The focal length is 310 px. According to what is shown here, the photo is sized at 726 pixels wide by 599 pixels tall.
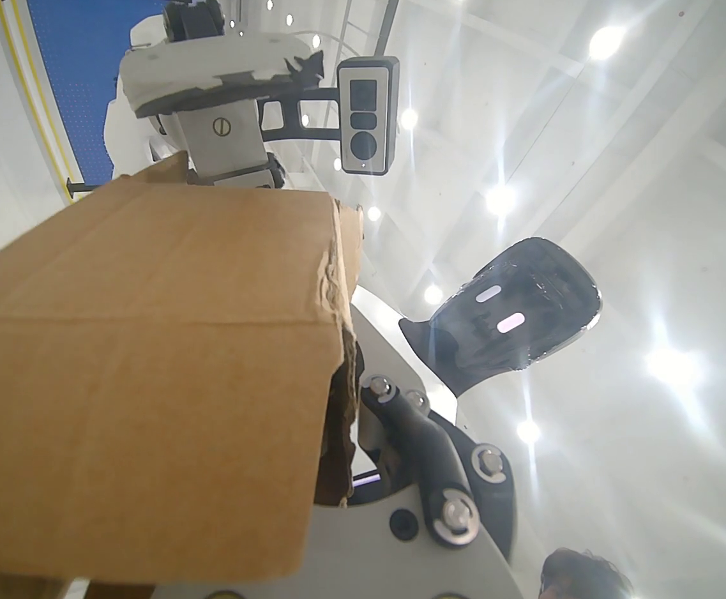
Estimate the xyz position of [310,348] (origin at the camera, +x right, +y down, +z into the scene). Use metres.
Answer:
(-0.010, 0.010, 0.060)

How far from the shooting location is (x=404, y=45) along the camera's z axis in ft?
14.53

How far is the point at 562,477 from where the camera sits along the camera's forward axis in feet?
9.61

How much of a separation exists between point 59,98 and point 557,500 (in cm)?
549.9

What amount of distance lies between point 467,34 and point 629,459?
4.87 metres

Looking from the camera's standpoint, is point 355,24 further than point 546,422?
Yes

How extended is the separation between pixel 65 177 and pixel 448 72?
14.917ft

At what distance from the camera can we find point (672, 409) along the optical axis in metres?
2.22

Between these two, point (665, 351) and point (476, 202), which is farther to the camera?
point (476, 202)

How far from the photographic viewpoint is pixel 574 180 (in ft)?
10.27

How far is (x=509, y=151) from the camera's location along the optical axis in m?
3.79

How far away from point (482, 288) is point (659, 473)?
122.56 inches

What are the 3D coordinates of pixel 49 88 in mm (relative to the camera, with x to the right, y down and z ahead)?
(-2220, -1514, 1860)

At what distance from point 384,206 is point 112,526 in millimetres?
5746

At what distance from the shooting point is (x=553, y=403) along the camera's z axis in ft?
9.89

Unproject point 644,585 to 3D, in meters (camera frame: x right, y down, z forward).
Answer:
(2.345, 2.352, 2.255)

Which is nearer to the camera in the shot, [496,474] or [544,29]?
[496,474]

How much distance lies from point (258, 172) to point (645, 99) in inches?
146.70

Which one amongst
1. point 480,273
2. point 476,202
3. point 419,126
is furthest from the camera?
point 419,126

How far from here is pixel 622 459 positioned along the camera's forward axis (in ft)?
8.23

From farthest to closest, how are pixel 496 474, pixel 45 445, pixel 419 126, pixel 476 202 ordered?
pixel 419 126 > pixel 476 202 > pixel 496 474 > pixel 45 445

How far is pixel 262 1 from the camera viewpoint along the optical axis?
5306 mm

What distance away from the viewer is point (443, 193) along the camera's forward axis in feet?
15.39
